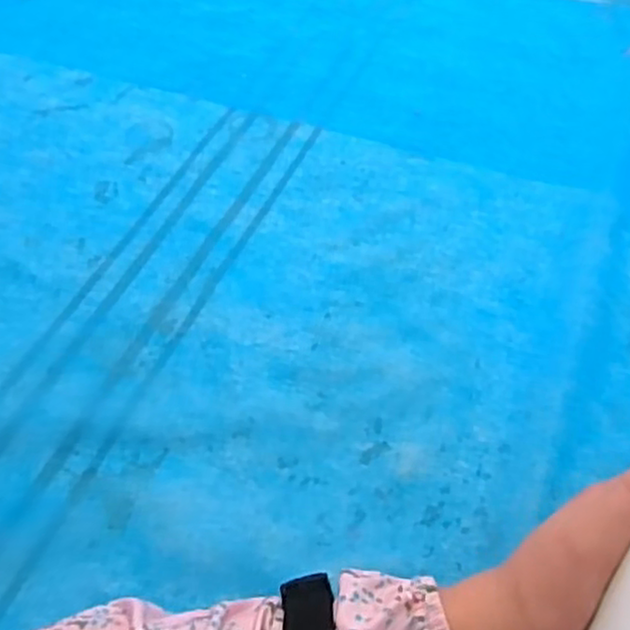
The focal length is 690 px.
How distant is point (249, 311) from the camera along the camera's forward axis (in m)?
0.456

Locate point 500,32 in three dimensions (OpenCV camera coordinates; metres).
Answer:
(0.176, -0.266, 0.619)

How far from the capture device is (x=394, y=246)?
18.89 inches

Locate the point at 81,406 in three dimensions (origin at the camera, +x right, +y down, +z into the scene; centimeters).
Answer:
(-12.9, 5.1, 42.7)

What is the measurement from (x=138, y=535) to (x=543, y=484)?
0.697 ft

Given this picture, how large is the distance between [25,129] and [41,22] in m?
0.155

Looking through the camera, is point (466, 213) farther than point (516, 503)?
Yes

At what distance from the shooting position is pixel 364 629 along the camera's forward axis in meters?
0.274

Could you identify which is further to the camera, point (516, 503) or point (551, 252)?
point (551, 252)

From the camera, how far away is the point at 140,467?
1.325 ft

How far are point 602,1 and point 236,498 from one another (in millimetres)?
573

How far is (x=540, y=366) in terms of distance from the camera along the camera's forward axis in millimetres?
411

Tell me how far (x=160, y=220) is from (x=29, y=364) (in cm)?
13.0

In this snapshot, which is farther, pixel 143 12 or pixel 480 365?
pixel 143 12

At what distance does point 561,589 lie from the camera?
256 mm

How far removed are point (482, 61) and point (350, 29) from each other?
0.424 ft

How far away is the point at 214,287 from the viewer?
46.9cm

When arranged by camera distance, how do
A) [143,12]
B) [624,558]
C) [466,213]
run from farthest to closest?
[143,12], [466,213], [624,558]

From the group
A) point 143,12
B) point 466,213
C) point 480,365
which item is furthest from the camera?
point 143,12

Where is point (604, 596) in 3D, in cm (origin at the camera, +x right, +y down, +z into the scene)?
(11.1, 10.6, 25.5)

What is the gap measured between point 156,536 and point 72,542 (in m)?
0.042

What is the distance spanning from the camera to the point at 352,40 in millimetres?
626

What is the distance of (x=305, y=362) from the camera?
17.02 inches
